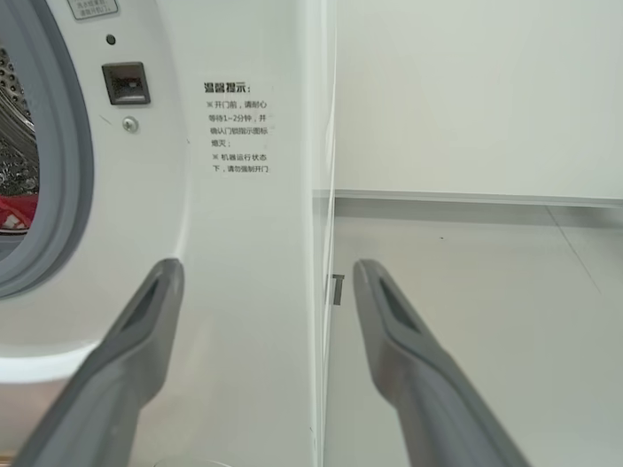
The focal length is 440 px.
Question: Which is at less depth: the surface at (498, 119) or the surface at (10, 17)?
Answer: The surface at (10, 17)

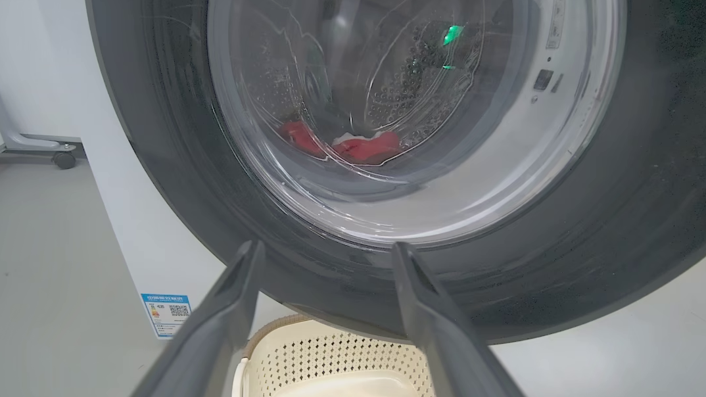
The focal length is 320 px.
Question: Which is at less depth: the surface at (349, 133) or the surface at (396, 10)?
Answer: The surface at (396, 10)

